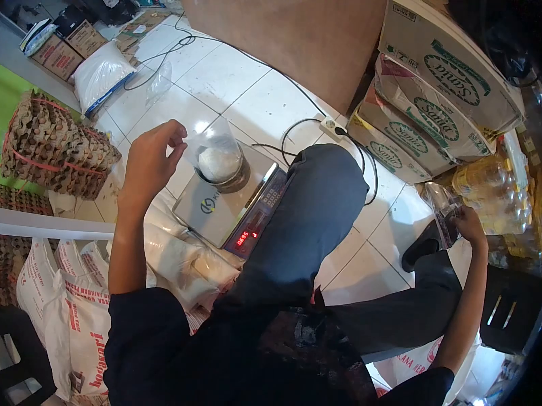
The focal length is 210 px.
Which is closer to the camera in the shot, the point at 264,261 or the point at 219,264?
the point at 264,261

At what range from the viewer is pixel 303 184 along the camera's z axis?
26.9 centimetres

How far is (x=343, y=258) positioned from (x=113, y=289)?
0.721 metres

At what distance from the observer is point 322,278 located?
2.365ft

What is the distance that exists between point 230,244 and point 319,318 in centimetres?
37.7

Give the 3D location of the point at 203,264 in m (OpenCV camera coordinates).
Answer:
(-0.219, 0.206, 0.639)

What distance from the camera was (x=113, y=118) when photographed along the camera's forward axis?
89.7 cm

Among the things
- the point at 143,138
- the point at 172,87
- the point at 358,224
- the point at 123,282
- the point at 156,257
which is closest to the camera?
the point at 143,138

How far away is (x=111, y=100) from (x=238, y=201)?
115.0 cm

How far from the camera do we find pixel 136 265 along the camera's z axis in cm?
27.2

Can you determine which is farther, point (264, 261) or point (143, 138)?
point (264, 261)

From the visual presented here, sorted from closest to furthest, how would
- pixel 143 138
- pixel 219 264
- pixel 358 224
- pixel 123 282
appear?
pixel 143 138 → pixel 123 282 → pixel 219 264 → pixel 358 224

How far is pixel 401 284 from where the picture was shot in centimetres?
67.4

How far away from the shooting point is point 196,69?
2.932ft

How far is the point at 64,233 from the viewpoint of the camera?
1.372ft

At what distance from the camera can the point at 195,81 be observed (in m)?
0.880

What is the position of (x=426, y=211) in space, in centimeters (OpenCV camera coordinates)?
(68.8, 3.9, 72.3)

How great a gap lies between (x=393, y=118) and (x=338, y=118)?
312 mm

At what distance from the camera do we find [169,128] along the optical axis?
24.9 centimetres

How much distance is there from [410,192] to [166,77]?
1344 mm

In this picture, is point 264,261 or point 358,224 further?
point 358,224

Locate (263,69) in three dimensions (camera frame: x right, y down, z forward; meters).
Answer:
(-0.018, -0.655, 0.865)

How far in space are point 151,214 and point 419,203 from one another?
103.6cm
